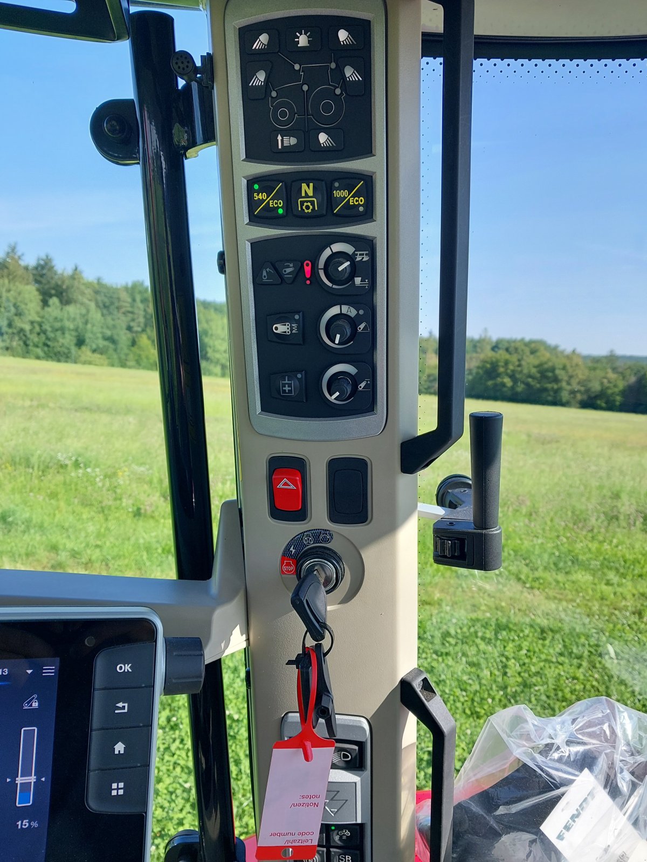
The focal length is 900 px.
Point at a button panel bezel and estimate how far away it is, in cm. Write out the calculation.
Position in the image: (305, 178)
Endpoints: (247, 203), (373, 195)
Size in the image = √((373 − 247)² + (203 − 195)²) = 126 px
Real size ≈ 10.0 cm
Distance = focal length × real size ÷ size in the image = 900 × 10.0 ÷ 126 = 71.4 cm
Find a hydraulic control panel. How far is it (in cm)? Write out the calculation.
Position in the image: (311, 220)
Endpoints: (297, 13), (322, 437)
Size in the image = √((322 − 297)² + (437 − 13)²) = 425 px
Real size ≈ 33.9 cm
Distance = focal length × real size ÷ size in the image = 900 × 33.9 ÷ 425 = 71.8 cm
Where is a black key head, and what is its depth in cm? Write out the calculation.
Position in the image: (310, 605)
Endpoints: (305, 576), (317, 641)
Size in the image = √((317 − 305)² + (641 − 576)²) = 66 px
Real size ≈ 5.1 cm
Distance = focal length × real size ÷ size in the image = 900 × 5.1 ÷ 66 = 69.5 cm
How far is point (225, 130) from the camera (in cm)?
72.2
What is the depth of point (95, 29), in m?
0.780
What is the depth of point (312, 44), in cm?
69.2
